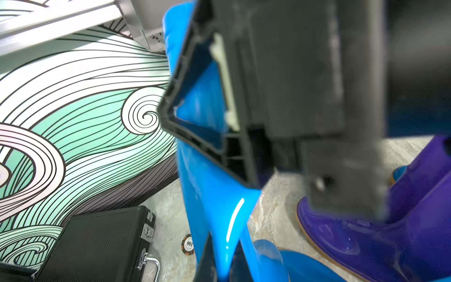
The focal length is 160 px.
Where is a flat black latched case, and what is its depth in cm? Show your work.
Position in the image: (97, 244)
Edge pixels: (55, 244), (150, 244)
Size in pixels = 150 − 55 = 95 px
Actual size ≈ 21.3 cm
Distance from the camera = focal length × actual size ÷ size in pixels = 160 × 21.3 ÷ 95 = 35.9 cm
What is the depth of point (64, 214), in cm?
39.1
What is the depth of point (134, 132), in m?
0.395
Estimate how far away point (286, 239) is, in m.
0.328
